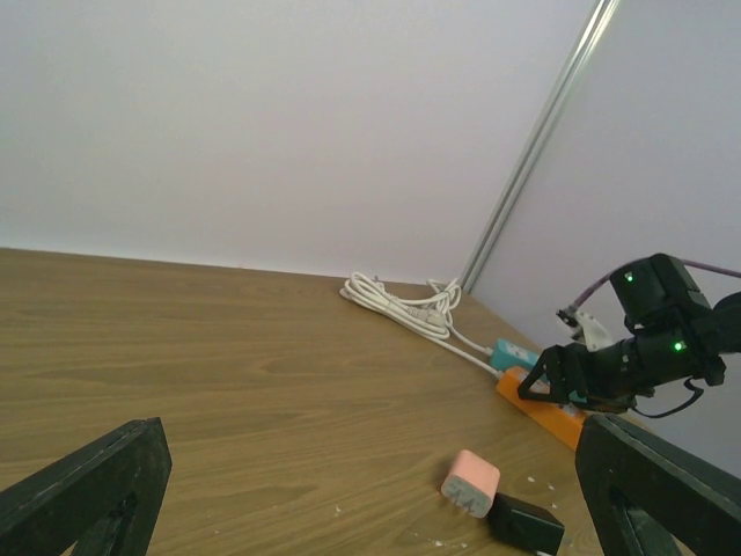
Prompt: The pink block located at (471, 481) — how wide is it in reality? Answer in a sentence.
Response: The width of the pink block located at (471, 481) is 4.0 centimetres.

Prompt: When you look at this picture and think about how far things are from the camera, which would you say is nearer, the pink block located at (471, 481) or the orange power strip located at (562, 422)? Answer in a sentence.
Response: Of the pink block located at (471, 481) and the orange power strip located at (562, 422), the camera is closer to the pink block.

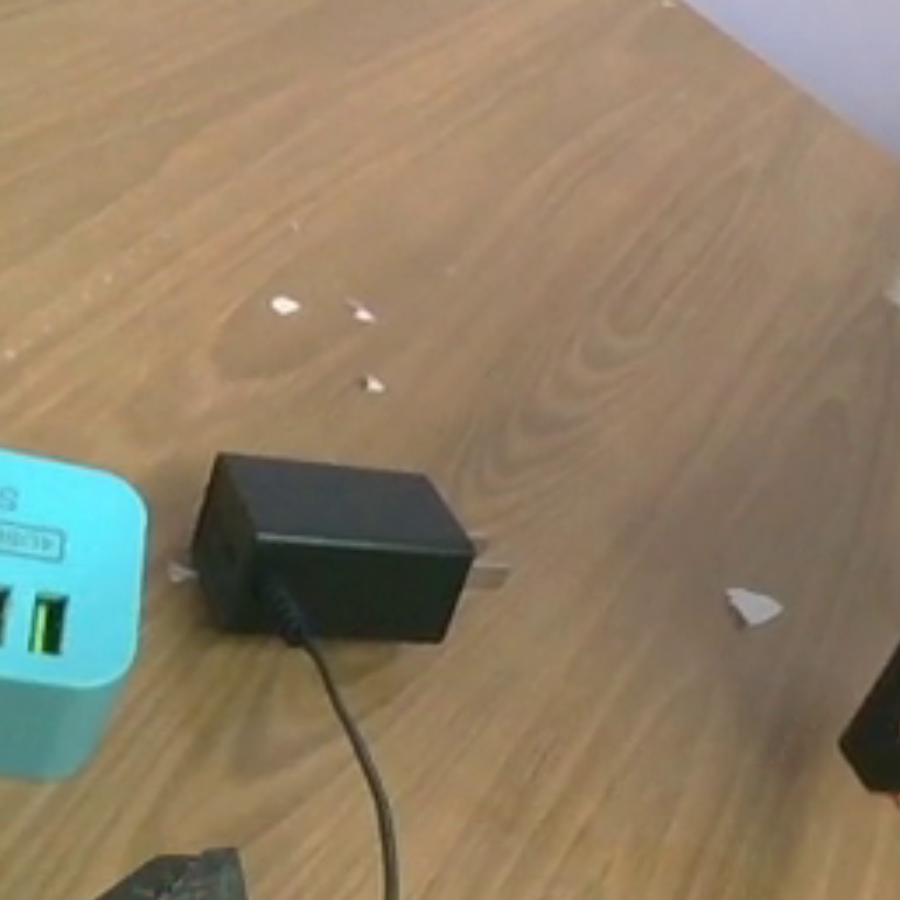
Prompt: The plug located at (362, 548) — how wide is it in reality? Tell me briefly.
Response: The width of the plug located at (362, 548) is 3.6 centimetres.

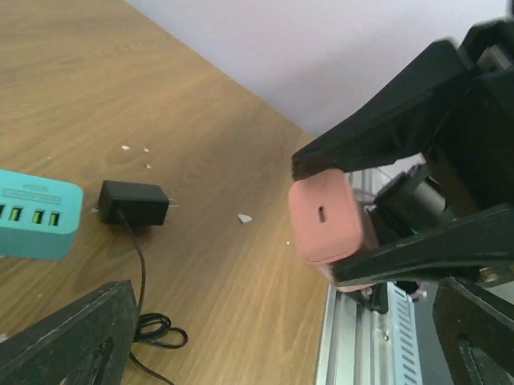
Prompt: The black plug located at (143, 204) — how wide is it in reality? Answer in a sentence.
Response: The width of the black plug located at (143, 204) is 3.7 centimetres.

